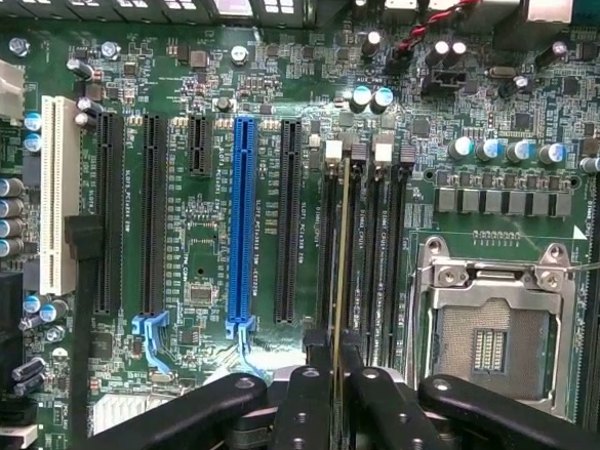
need distance the spot at pixel column 549, row 203 to the spot at pixel column 276, row 40
Give it in meters. Roughly is fine. Format: JSON
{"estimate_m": 0.14}
Please tell me the depth of the spot at pixel column 9, row 159 as seen from the camera. Give it in meters. Roughly is fine. Format: JSON
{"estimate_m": 0.19}
What's the z-distance of the spot at pixel column 193, row 151 from the camera? Give it in meters. Roughly is fine. Format: JSON
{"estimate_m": 0.18}
